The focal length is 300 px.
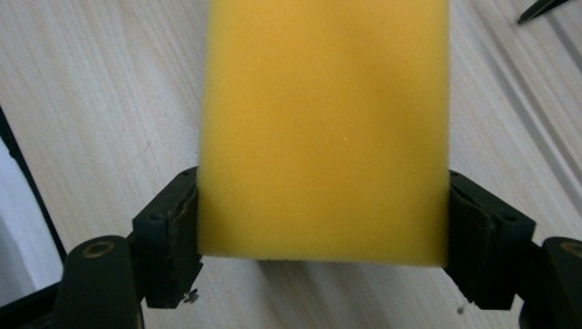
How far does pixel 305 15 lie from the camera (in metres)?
0.078

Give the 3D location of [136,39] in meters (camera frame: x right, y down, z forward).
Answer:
(-0.072, -0.058, 0.138)

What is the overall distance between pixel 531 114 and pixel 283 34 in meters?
0.125

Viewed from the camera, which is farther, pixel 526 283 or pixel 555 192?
pixel 555 192

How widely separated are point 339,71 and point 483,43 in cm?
10.3

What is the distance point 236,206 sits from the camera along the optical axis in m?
0.077

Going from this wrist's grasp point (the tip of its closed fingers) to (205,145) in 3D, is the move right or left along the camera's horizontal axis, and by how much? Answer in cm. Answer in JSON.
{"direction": "left", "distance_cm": 3.2}

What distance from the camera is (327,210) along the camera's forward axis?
0.248 feet

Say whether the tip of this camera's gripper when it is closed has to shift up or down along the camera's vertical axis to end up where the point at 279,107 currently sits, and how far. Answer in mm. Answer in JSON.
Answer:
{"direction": "up", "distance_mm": 21}

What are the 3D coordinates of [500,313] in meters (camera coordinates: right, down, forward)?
(0.076, 0.054, 0.108)

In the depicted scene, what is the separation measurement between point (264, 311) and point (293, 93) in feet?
0.311

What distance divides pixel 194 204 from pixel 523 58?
0.157m

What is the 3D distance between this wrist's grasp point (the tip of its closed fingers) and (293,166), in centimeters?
3.7

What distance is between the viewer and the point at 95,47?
0.138 meters

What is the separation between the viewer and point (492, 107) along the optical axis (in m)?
0.134

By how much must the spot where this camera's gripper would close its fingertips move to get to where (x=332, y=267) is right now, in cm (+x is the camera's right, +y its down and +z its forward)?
(0.9, 3.8, 1.5)

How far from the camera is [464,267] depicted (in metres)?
0.073

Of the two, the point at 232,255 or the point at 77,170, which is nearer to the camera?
the point at 232,255

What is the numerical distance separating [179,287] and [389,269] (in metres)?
0.091

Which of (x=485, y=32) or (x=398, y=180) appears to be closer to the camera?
(x=398, y=180)

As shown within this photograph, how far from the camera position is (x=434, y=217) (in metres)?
0.076

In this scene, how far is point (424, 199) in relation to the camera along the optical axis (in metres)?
0.075

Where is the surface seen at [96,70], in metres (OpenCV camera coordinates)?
(-0.089, -0.043, 0.136)

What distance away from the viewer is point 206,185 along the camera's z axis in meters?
0.079

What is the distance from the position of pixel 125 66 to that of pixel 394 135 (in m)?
0.125
